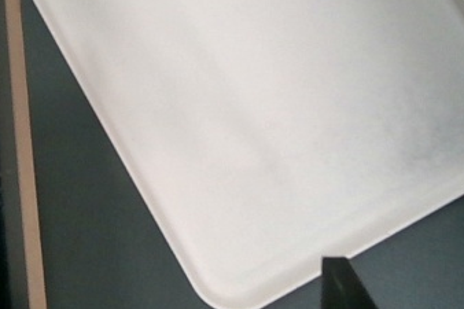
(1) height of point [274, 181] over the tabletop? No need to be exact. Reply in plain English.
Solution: It's 0in up.
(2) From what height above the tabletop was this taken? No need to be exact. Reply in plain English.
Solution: It's 16in up.
